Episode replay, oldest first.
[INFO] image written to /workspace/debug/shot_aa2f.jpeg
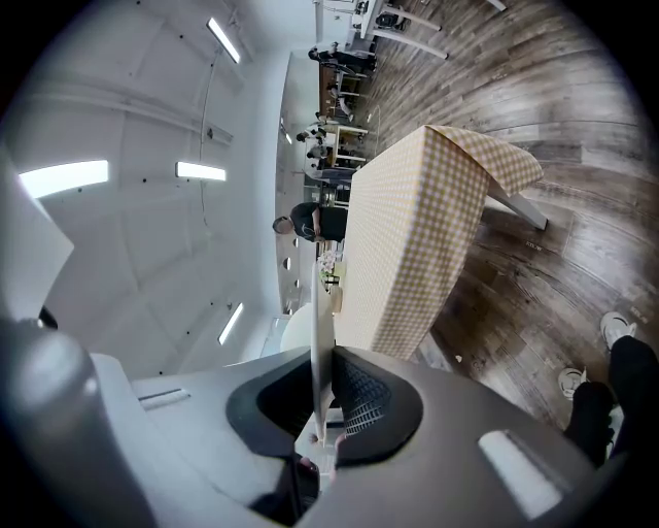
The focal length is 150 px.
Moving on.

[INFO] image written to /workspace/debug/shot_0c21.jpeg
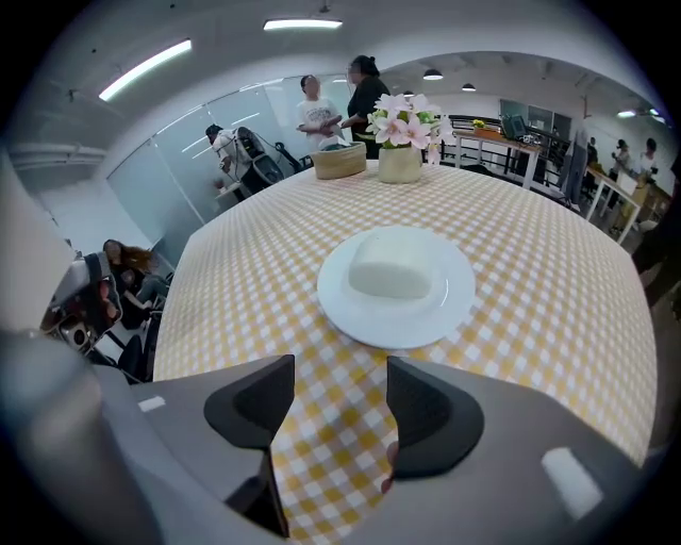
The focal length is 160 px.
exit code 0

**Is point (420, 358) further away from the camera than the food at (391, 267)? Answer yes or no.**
no

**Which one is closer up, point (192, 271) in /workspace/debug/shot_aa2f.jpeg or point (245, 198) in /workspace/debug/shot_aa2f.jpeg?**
point (192, 271) in /workspace/debug/shot_aa2f.jpeg

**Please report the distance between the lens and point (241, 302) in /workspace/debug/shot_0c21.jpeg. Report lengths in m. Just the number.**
0.19

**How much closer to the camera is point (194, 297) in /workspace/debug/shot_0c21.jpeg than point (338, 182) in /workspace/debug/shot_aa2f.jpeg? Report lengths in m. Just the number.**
3.01

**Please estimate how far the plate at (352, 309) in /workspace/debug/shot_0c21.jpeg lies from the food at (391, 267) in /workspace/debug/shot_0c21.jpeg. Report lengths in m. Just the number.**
0.05

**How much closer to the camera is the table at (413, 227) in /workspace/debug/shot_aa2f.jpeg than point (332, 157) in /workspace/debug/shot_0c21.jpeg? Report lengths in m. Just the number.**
0.11

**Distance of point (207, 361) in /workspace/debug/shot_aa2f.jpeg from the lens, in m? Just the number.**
2.82

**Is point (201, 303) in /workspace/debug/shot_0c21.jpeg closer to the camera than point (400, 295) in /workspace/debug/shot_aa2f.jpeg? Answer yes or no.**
yes

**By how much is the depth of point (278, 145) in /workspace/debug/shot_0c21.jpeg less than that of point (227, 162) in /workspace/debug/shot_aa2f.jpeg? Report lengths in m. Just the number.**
0.75

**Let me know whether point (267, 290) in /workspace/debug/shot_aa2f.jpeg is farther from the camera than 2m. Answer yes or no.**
yes

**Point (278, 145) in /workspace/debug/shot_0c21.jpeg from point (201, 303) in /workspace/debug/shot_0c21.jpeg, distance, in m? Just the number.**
3.30

